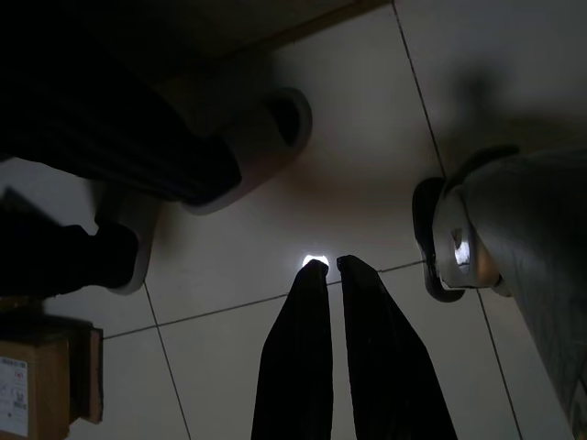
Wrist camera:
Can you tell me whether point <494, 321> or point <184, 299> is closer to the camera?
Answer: point <494, 321>
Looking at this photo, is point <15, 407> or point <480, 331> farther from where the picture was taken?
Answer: point <15, 407>
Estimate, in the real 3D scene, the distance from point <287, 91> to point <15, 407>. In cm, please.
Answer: 75.2
